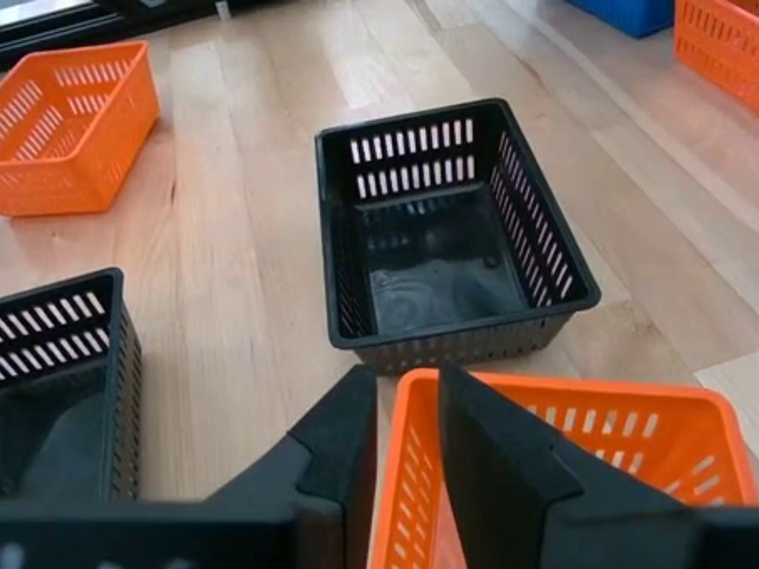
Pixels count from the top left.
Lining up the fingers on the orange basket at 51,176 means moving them 21.6 centimetres left and 0.8 centimetres up.
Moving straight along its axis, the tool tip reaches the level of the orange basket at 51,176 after 26.6 centimetres.
